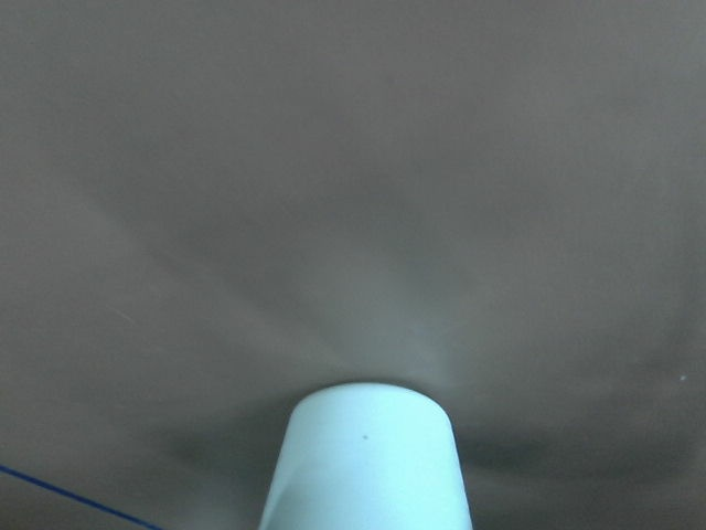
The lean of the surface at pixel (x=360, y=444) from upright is 4 degrees.
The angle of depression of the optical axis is 41 degrees.
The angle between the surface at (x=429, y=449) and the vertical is 8 degrees.
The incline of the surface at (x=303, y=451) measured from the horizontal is 82 degrees.
